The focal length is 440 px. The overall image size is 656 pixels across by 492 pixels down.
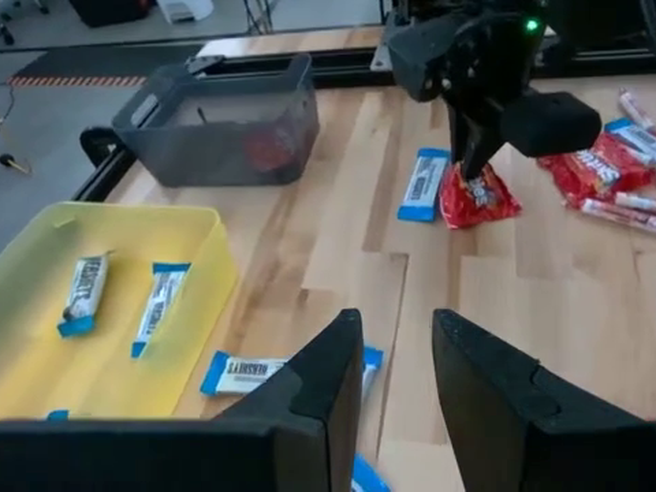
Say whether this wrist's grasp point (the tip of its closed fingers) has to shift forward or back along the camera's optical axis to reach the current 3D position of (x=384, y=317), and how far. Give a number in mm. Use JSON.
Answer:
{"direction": "forward", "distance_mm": 233}

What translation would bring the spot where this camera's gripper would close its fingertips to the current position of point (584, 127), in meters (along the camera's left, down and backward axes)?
(-0.148, -0.097, -0.166)

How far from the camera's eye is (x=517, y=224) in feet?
1.228

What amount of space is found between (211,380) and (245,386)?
2.9cm

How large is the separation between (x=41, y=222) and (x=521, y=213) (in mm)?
431

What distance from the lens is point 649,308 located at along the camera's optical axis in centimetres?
29.9

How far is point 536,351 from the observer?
11.68 inches

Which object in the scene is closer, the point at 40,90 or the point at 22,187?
the point at 22,187

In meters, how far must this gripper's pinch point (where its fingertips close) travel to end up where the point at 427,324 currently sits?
0.232

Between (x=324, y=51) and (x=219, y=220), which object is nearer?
(x=219, y=220)

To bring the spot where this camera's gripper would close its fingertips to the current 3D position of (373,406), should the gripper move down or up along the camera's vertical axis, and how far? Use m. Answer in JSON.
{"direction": "down", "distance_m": 0.089}

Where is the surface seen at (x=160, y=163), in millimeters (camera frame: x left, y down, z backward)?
(178, -88, -487)

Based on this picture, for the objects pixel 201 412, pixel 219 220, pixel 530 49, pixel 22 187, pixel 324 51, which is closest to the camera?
pixel 530 49

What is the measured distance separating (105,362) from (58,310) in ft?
0.299

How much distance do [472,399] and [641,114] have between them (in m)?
0.480

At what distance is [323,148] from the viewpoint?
507mm

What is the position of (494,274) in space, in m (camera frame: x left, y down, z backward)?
(-0.133, 0.022, -0.346)

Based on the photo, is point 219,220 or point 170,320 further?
point 219,220

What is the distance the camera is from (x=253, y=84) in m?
0.545

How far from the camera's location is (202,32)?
323.1 cm

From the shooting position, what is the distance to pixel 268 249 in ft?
1.372

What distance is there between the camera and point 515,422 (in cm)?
6.0

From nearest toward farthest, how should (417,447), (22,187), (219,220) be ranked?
(417,447) → (219,220) → (22,187)

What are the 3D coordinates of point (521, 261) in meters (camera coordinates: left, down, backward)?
(-0.157, 0.013, -0.348)

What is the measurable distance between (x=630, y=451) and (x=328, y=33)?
735 mm

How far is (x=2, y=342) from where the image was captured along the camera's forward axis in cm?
39.8

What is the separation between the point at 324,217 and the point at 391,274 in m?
0.098
